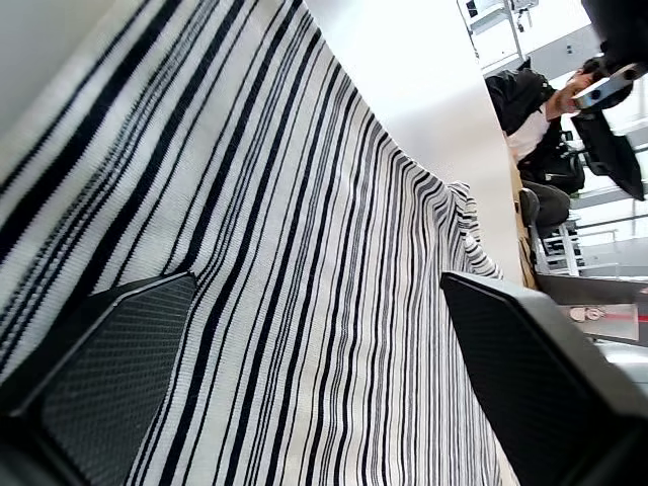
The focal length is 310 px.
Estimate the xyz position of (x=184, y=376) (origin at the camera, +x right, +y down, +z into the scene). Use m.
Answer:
(-0.043, 0.036, 0.098)

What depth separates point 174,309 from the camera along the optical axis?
0.083 m

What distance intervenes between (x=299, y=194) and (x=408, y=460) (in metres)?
0.168

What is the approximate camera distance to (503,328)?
68mm

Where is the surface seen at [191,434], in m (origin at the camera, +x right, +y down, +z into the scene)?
(-0.040, 0.054, 0.096)

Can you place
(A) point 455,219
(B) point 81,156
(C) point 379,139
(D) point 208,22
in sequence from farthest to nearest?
(A) point 455,219
(C) point 379,139
(D) point 208,22
(B) point 81,156

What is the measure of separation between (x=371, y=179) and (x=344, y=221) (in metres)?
0.048

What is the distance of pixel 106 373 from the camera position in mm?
60

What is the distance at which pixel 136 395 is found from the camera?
0.225ft

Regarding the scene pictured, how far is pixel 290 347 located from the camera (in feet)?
0.429

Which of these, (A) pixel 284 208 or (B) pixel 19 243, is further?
(A) pixel 284 208

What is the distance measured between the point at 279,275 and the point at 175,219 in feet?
0.154

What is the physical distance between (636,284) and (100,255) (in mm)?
914

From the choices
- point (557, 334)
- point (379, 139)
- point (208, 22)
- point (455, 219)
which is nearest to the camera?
point (557, 334)

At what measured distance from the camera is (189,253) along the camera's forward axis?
0.103m

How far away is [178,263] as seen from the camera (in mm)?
100

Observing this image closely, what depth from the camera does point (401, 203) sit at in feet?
0.771

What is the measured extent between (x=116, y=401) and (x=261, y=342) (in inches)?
2.39

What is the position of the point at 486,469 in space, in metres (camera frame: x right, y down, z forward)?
(0.153, 0.191, 0.284)

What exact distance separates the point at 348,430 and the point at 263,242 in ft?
0.327

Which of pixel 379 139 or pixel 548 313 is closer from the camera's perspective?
pixel 548 313

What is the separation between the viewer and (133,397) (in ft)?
0.221
